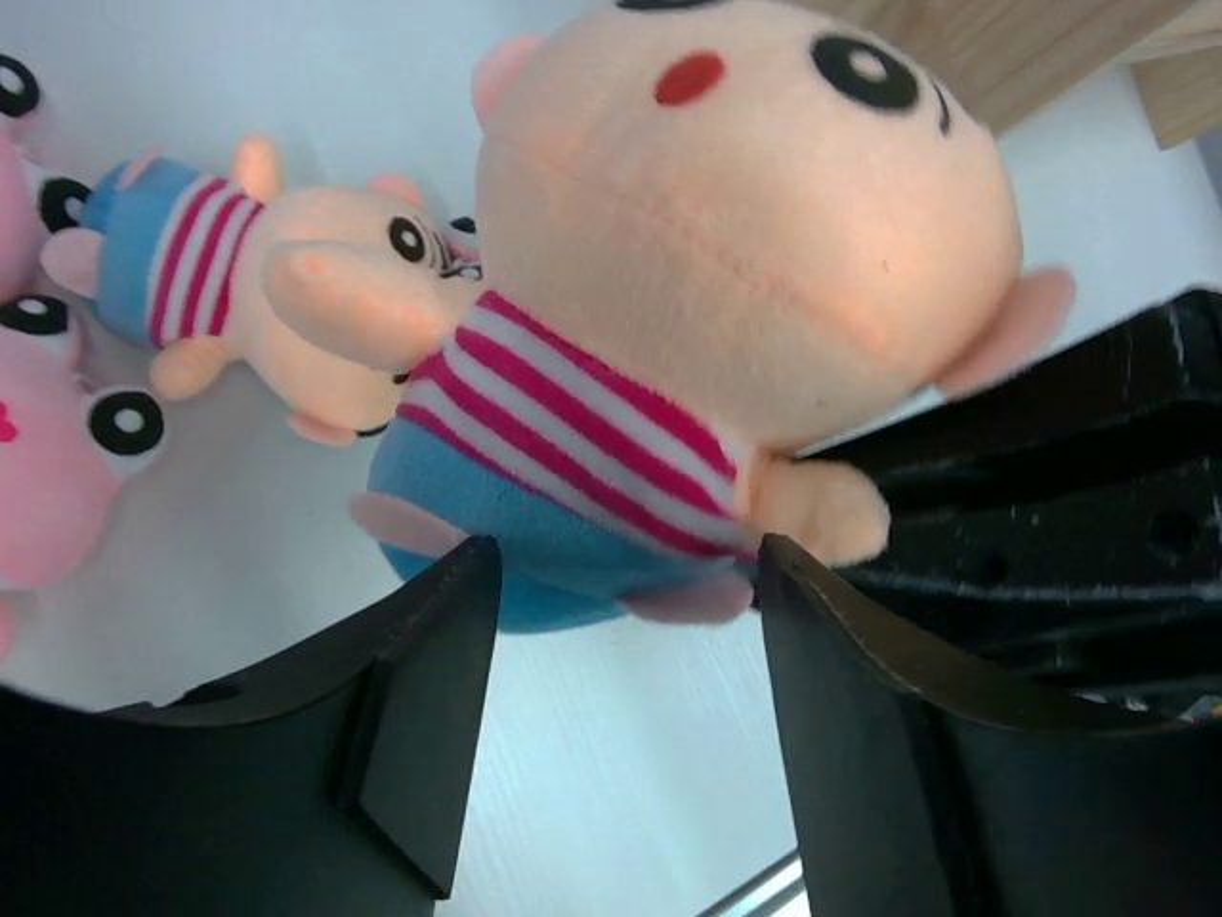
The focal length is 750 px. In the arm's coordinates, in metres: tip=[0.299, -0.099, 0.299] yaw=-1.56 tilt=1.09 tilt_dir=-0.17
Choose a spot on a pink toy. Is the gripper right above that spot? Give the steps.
Pink toy: at (73, 440)
Going straight down, the gripper lands at: (625, 555)
Gap right in the picture: about -0.167 m
Gap up in the picture: about 0.055 m
Picture right, in the arm's axes = (cos(yaw), sin(yaw)) = (cos(-1.56), sin(-1.56)) = (0.011, -1.000)
Picture up, in the arm's axes = (-sin(yaw), cos(yaw)) = (1.000, 0.011)
Move = gap right * picture right + gap up * picture up = -0.167 * (0.011, -1.000) + 0.055 * (1.000, 0.011) = (0.053, 0.168) m
New position = tip + move = (0.299, -0.099) + (0.053, 0.168) = (0.352, 0.069) m
Length of the move = sqrt(0.053^2 + 0.168^2) = 0.176 m
Lined up (within 0.02 m)? 0.176 >= 0.02, so no
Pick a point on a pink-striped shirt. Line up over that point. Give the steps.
Pink-striped shirt: at (520, 400)
Going straight down, the gripper lands at: (625, 555)
Gap right in the picture: about -0.023 m
Gap up in the picture: about 0.028 m
Picture right, in the arm's axes = (cos(yaw), sin(yaw)) = (cos(-1.56), sin(-1.56)) = (0.011, -1.000)
Picture up, in the arm's axes = (-sin(yaw), cos(yaw)) = (1.000, 0.011)
Move = gap right * picture right + gap up * picture up = -0.023 * (0.011, -1.000) + 0.028 * (1.000, 0.011) = (0.028, 0.023) m
New position = tip + move = (0.299, -0.099) + (0.028, 0.023) = (0.327, -0.076) m
Length of the move = sqrt(0.028^2 + 0.023^2) = 0.036 m
Lined up to begin with (within 0.02 m)? 0.036 >= 0.02, so no
